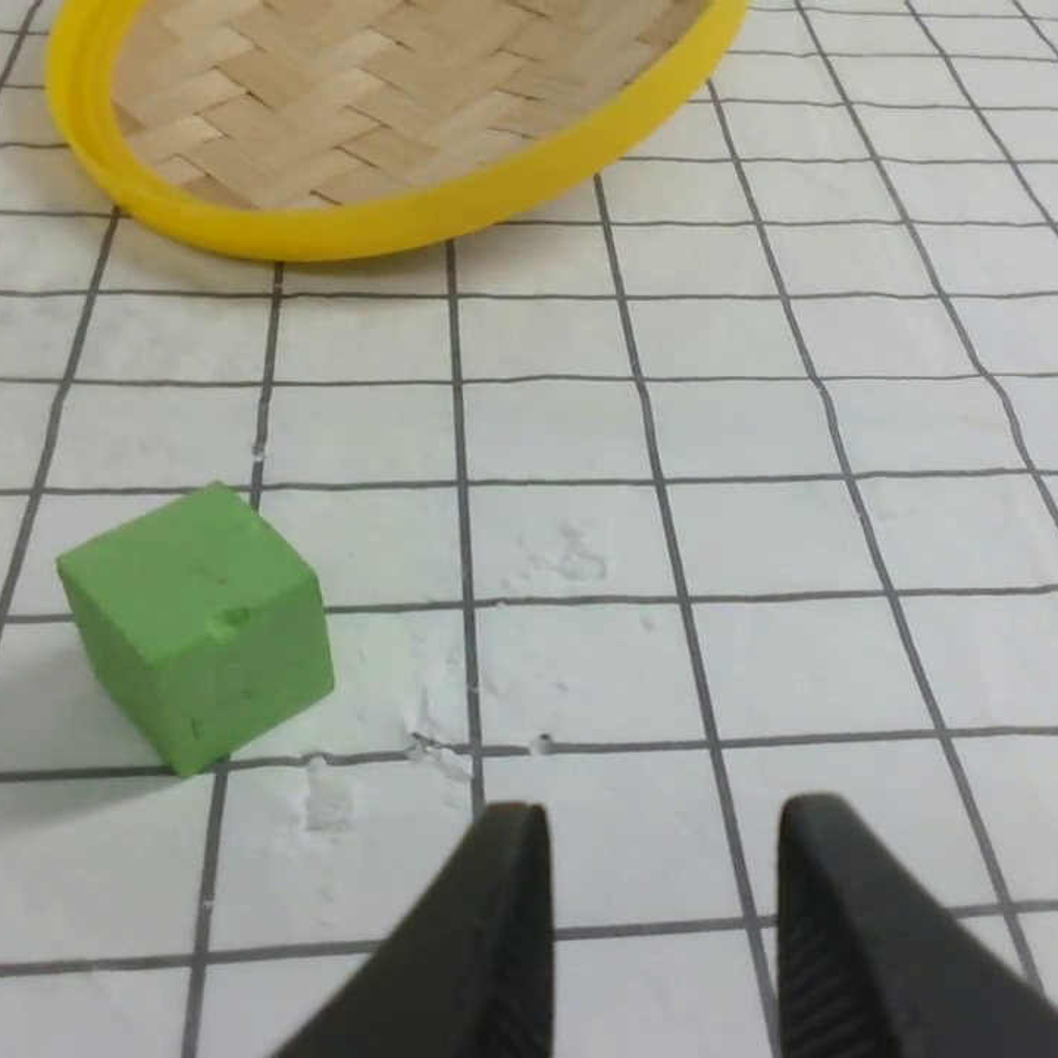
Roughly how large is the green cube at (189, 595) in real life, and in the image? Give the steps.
True size ≈ 4.6 cm
Opposite edges: (146, 513), (263, 733)
Size in pixels = √((263 - 146)² + (733 - 513)²) = 249 px
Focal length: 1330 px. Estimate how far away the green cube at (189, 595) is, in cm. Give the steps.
Distance = focal length × true size / size in pixels = 1330 × 4.6 / 249 = 24.6 cm
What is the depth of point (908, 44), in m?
0.502
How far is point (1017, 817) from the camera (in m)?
0.253
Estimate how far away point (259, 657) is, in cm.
24.0
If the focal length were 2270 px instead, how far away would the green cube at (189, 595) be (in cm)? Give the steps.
Distance = focal length × true size / size in pixels = 2270 × 4.6 / 249 = 41.9 cm
